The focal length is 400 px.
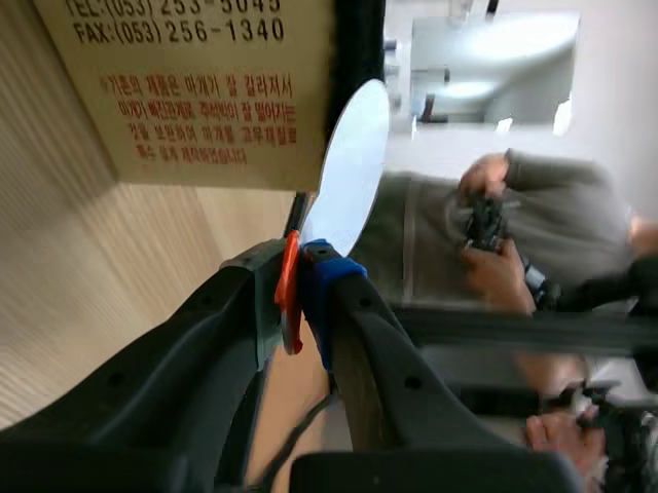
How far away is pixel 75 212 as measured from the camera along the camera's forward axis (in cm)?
15.4

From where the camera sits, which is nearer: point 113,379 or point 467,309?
point 113,379

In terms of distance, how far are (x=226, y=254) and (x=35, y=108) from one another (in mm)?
172

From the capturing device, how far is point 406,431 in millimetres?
55

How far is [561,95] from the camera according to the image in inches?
86.96

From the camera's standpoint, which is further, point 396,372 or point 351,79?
point 351,79

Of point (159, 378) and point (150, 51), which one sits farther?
point (150, 51)

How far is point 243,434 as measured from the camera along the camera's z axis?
344 millimetres

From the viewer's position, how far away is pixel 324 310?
95 mm

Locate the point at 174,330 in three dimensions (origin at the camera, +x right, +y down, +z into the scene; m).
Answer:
(-0.029, 0.016, 0.072)

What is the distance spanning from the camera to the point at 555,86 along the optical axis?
2217 mm

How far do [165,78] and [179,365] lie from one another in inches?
4.37

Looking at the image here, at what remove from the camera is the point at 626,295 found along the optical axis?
0.834 m

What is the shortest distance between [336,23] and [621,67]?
8.567 ft

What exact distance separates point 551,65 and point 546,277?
6.055 feet

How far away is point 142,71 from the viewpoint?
138 millimetres

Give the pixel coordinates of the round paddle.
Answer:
(355,168)

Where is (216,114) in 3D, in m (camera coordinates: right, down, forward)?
(-0.043, -0.047, 0.145)
